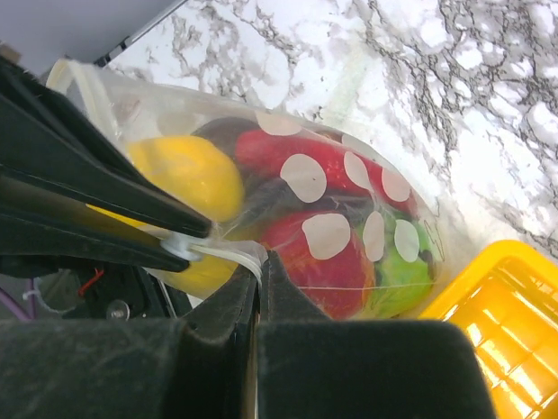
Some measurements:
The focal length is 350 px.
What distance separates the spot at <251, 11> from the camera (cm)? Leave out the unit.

42.4

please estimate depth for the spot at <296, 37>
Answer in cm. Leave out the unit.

39.5

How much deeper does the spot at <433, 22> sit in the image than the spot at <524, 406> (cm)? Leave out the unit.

9.1

